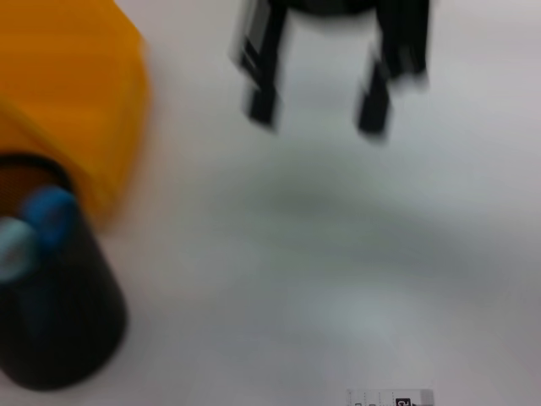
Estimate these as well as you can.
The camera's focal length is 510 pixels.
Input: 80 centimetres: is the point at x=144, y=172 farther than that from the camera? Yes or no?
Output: No
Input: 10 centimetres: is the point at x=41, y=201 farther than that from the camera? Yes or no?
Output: Yes
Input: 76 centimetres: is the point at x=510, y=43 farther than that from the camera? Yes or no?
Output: No
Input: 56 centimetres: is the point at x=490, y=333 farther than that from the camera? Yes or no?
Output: No
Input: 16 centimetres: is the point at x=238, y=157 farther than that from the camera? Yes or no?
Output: Yes
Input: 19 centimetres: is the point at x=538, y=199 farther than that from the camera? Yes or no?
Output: Yes
